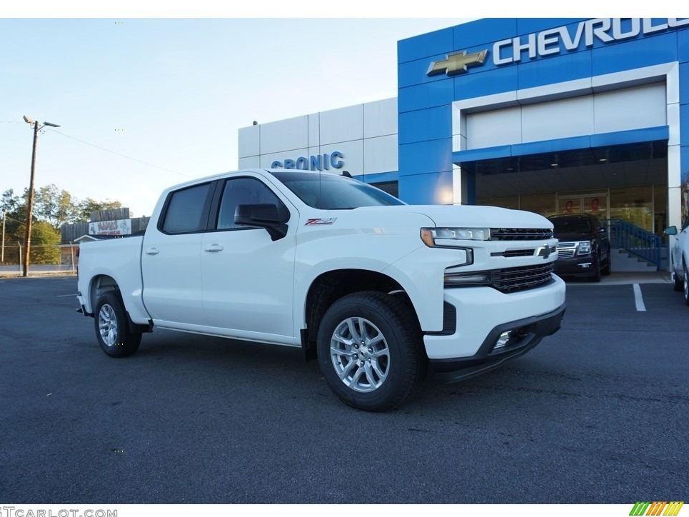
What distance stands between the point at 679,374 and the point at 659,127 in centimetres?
1251

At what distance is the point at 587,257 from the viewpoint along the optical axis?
1239 centimetres

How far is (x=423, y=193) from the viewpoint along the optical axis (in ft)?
58.8

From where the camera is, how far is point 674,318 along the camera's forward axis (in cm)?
701

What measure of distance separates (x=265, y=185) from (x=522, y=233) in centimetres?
214

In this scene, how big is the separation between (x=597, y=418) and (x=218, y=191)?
3602 mm

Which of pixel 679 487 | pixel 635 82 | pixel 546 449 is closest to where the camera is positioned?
pixel 679 487

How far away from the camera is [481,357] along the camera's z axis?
311 centimetres

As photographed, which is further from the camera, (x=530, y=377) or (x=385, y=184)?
(x=385, y=184)

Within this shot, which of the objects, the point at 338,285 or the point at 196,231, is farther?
the point at 196,231

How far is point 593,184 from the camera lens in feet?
76.9

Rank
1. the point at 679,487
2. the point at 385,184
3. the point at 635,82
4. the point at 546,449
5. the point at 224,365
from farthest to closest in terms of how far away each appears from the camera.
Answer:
1. the point at 385,184
2. the point at 635,82
3. the point at 224,365
4. the point at 546,449
5. the point at 679,487

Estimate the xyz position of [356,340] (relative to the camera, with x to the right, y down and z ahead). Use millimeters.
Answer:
(86, 586, 3519)

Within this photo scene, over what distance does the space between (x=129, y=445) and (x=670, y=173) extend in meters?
15.8

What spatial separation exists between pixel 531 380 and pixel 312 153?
1958 centimetres

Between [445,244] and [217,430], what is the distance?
1.92 metres

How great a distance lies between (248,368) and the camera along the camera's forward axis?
4.89 m

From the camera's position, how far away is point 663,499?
2.25 m

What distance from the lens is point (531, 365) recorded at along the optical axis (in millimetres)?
4657

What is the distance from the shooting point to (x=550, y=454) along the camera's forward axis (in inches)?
108

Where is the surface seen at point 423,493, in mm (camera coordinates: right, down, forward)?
(375, 1122, 2370)

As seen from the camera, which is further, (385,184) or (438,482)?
(385,184)

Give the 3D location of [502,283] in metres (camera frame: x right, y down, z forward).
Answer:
(1.06, 0.17, 3.35)
